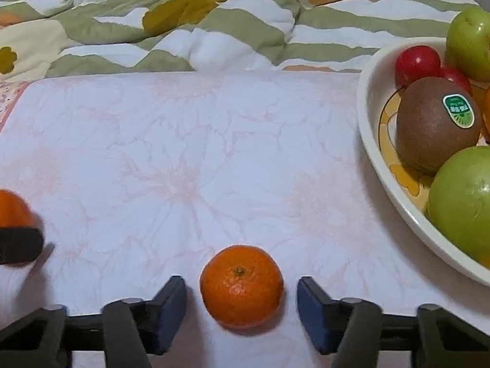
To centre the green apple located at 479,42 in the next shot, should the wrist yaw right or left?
Right.
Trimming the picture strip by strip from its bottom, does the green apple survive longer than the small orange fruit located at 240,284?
Yes.
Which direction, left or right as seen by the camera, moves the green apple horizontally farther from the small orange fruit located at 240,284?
Right.
